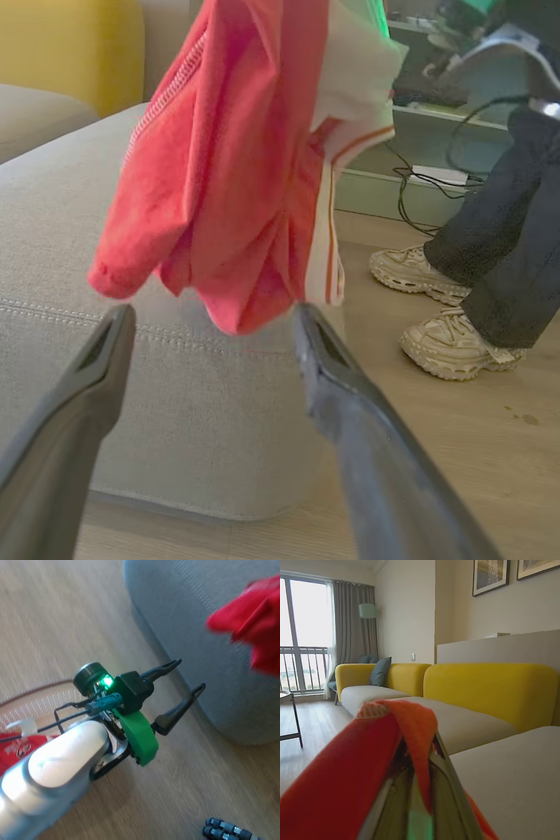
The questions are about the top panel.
Which is farther away in this picture, pixel (x=235, y=413) or the garment @ (x=230, y=164)? Answer: My answer is pixel (x=235, y=413).
If I drew a straight line from the garment @ (x=230, y=164) to pixel (x=416, y=78), how long would it be? Answer: Around 58.1 inches, point to point.
For this photo, is pixel (x=201, y=231) or pixel (x=38, y=58) closer to the camera? Answer: Should be pixel (x=201, y=231).
From the camera's point of view, is pixel (x=215, y=466) more than 30 inches away? Reply YES or NO. Answer: NO.
Checking: how far is pixel (x=42, y=128) from my camera right now? Answer: Around 32.7 inches.
Which is further into the scene, pixel (x=35, y=330) or pixel (x=416, y=78)? Answer: Farther: pixel (x=416, y=78)
Checking: how far is pixel (x=35, y=330) from pixel (x=42, y=128)? Answer: That's roughly 27.7 inches.
